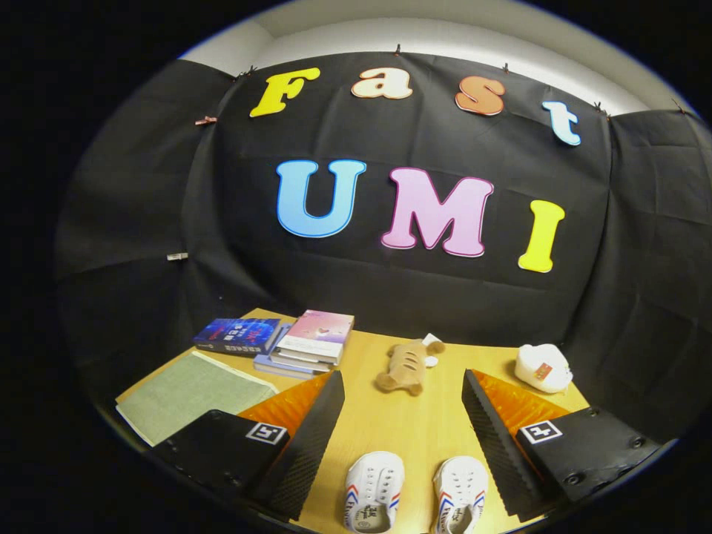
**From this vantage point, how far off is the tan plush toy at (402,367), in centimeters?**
54 centimeters

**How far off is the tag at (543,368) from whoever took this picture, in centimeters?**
43 centimeters

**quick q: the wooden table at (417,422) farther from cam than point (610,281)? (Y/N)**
N

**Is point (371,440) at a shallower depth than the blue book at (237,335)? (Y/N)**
Y

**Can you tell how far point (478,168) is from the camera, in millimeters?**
713 millimeters

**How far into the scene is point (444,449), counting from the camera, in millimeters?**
315 millimeters

